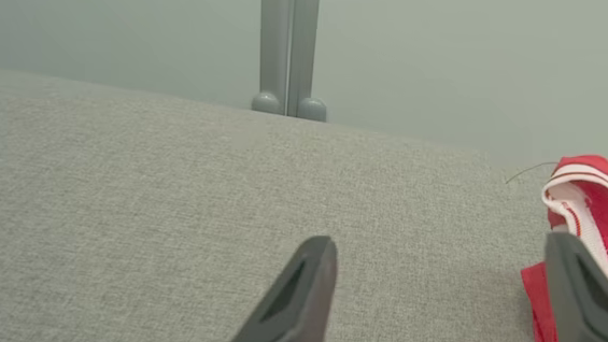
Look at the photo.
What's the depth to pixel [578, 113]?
Roughly 66.4 cm.
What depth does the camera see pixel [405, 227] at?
30.2 cm from the camera.
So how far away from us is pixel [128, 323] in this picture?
Pixel [128, 323] sits about 23.5 cm away.
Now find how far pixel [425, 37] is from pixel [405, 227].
My estimate is 41.2 cm.
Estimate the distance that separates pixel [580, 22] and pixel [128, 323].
Best guess: 60.7 cm.
